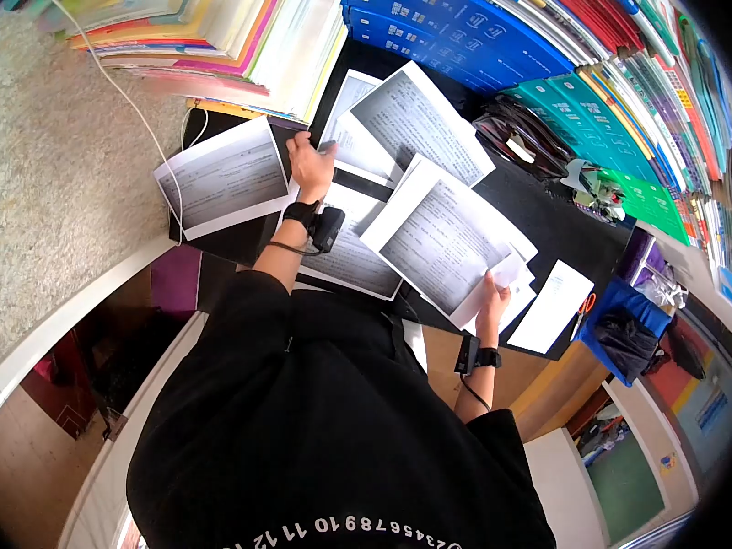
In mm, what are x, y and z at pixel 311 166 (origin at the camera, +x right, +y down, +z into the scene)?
(-94, -191, 461)

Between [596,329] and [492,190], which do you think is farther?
[596,329]

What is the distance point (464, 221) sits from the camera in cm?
52.3

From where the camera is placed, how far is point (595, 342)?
3.746ft

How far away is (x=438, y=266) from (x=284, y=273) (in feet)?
1.036

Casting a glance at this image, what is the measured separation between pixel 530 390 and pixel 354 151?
2212mm

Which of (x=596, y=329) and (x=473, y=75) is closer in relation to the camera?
(x=473, y=75)

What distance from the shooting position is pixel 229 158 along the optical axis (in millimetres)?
519

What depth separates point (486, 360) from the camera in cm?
46.0

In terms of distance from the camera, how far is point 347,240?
610 millimetres

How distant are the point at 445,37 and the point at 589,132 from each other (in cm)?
30.1

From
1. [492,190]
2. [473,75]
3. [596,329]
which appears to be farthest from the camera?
[596,329]

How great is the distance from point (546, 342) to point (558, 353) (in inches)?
2.94

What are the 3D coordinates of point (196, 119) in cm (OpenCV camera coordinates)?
(-36.4, -34.1, 46.4)

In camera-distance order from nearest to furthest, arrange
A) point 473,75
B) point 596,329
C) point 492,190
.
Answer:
point 473,75 < point 492,190 < point 596,329

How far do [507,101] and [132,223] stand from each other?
778 mm

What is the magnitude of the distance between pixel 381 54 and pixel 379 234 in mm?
380

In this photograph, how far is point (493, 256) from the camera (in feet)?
1.711

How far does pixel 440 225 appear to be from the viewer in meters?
0.543

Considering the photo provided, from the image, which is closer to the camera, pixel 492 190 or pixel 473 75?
pixel 473 75

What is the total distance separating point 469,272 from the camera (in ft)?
1.795

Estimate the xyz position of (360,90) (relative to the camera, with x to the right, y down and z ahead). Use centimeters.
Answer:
(-0.3, -36.5, 47.4)

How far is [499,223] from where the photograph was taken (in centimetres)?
48.7
